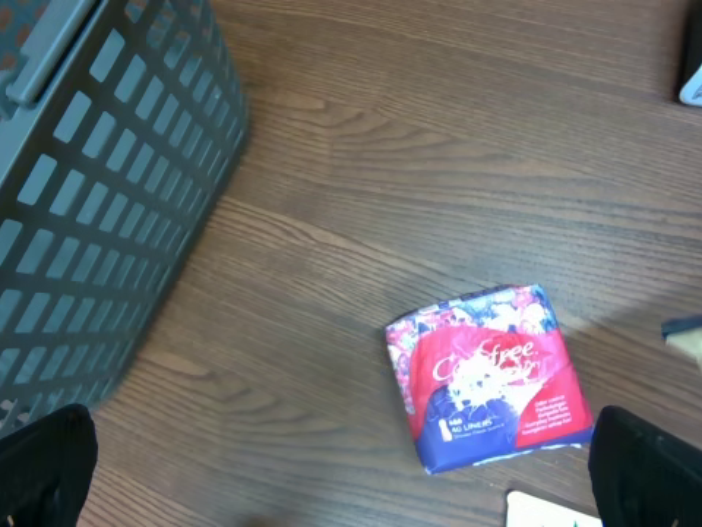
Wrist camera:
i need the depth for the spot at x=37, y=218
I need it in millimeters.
243 mm

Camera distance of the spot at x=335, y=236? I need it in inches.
17.7 in

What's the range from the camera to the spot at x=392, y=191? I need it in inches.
17.7 in

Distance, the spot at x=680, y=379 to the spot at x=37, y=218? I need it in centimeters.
47.7 cm

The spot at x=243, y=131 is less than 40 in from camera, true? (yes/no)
yes

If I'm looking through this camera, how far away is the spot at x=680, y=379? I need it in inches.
15.6 in

